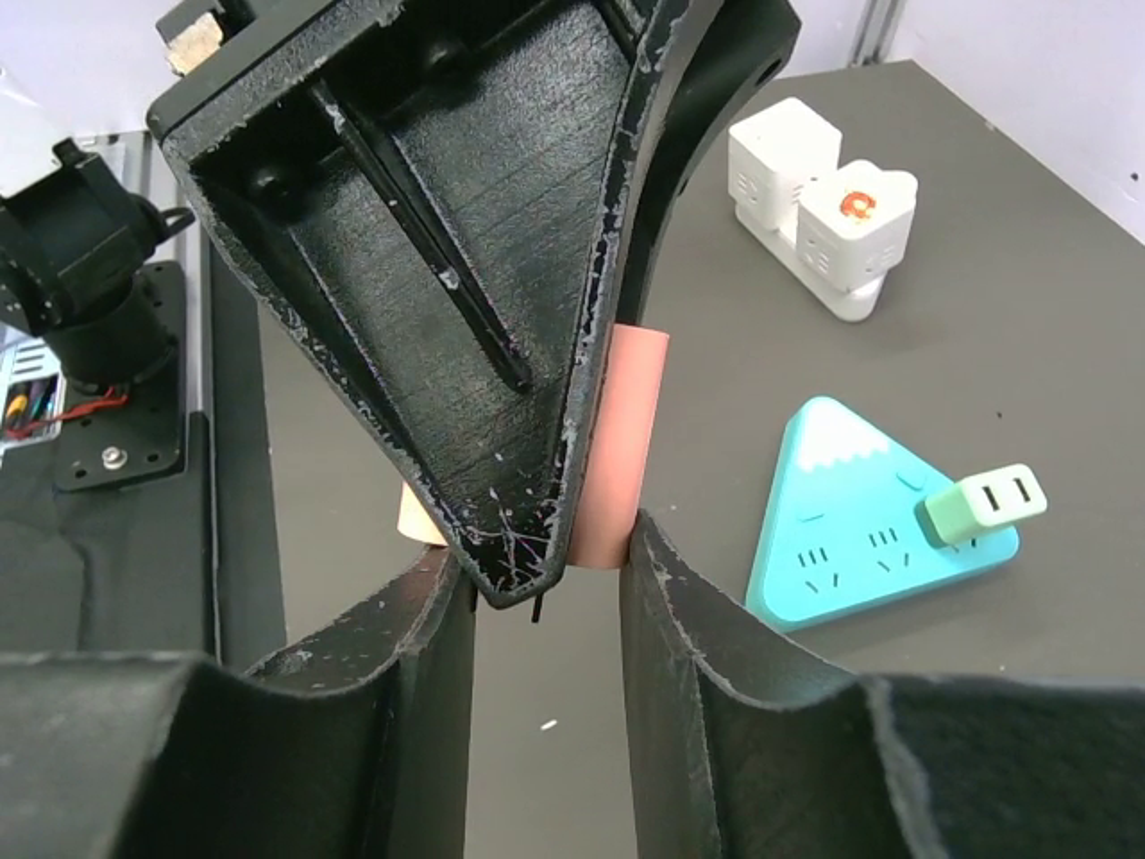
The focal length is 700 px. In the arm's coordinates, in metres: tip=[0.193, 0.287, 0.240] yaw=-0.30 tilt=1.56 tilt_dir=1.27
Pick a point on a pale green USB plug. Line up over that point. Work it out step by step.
Pale green USB plug: at (988, 501)
Where the gripper would land: (554, 530)
Offset right in the picture: about 0.211 m
Offset up in the picture: about 0.105 m
Picture right, in the arm's axes = (cos(yaw), sin(yaw)) = (cos(-0.30), sin(-0.30)) = (0.955, -0.296)
Picture up, in the arm's axes = (-sin(yaw), cos(yaw)) = (0.296, 0.955)
Move = offset right * picture right + offset up * picture up = 0.211 * (0.955, -0.296) + 0.105 * (0.296, 0.955) = (0.233, 0.038) m
Target = tip + move = (0.193, 0.287) + (0.233, 0.038) = (0.426, 0.325) m
Distance to move = sqrt(0.233^2 + 0.038^2) = 0.236 m
Already lined up (within 0.02 m)? 0.236 >= 0.02, so no
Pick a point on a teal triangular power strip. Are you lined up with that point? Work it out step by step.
Teal triangular power strip: at (845, 546)
Where the gripper would land: (554, 530)
Offset right in the picture: about 0.157 m
Offset up in the picture: about 0.106 m (measured in the arm's xy plane; from this camera angle, the point appears below the landing spot)
Picture right, in the arm's axes = (cos(yaw), sin(yaw)) = (cos(-0.30), sin(-0.30)) = (0.955, -0.296)
Picture up, in the arm's axes = (-sin(yaw), cos(yaw)) = (0.296, 0.955)
Move = offset right * picture right + offset up * picture up = 0.157 * (0.955, -0.296) + 0.106 * (0.296, 0.955) = (0.181, 0.055) m
Target = tip + move = (0.193, 0.287) + (0.181, 0.055) = (0.374, 0.342) m
Distance to move = sqrt(0.181^2 + 0.055^2) = 0.189 m
Lined up (within 0.02 m)? 0.189 >= 0.02, so no
